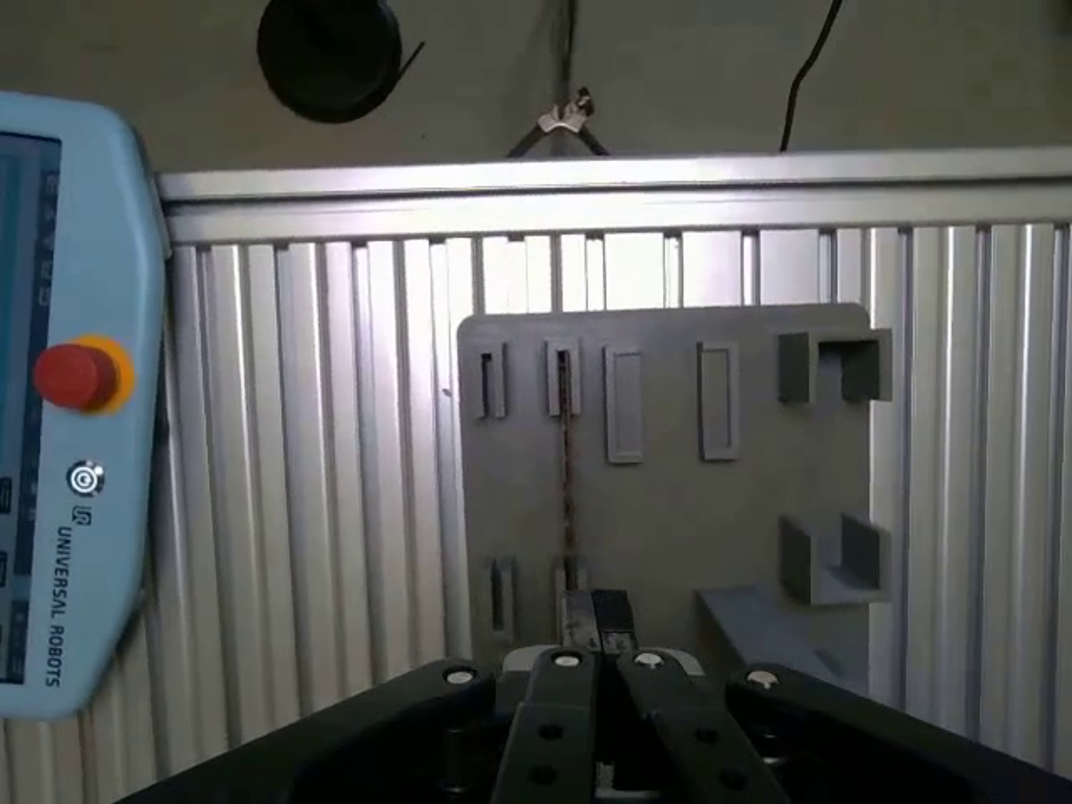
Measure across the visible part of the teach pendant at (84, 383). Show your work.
Physical size ≈ 28.5 cm
Edge pixels: (84, 104), (84, 706)
Size in pixels = 706 − 104 = 602 px
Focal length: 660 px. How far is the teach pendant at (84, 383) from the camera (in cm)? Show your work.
Distance from the camera = focal length × physical size / size in pixels = 660 × 28.5 / 602 = 31.2 cm
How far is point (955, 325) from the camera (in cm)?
33.6
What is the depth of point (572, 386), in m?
0.310
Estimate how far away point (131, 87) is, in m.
1.121
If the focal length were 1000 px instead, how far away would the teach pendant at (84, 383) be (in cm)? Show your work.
Distance from the camera = focal length × physical size / size in pixels = 1000 × 28.5 / 602 = 47.3 cm
